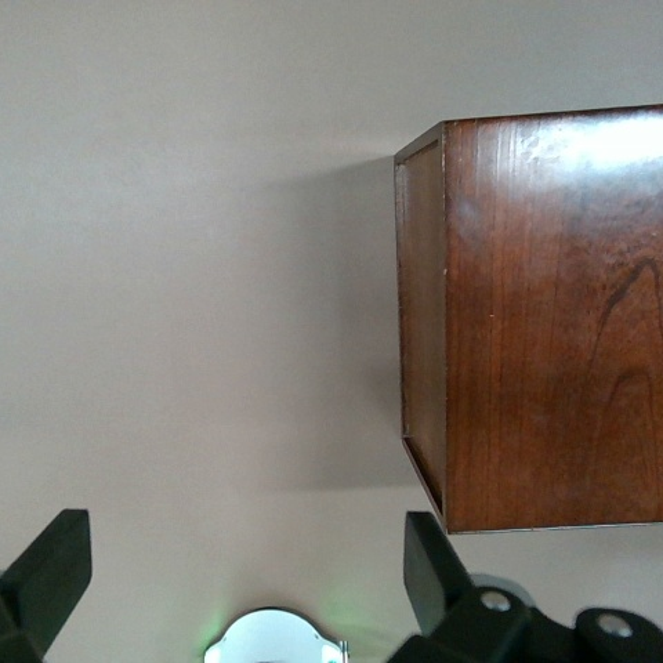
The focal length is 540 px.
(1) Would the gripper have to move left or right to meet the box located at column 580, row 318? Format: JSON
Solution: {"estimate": "right"}
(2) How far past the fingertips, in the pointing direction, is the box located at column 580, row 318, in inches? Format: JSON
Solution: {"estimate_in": 10.5}
